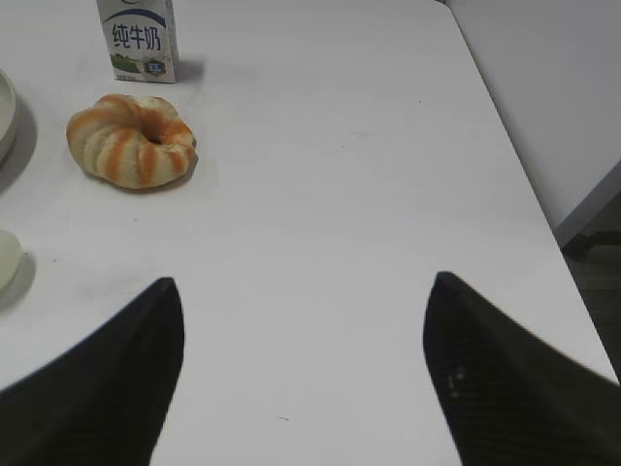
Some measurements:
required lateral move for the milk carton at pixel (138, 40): Left
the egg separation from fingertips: 304 millimetres
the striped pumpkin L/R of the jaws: Left
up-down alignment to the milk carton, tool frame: 35 millimetres up
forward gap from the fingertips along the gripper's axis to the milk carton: 406 millimetres
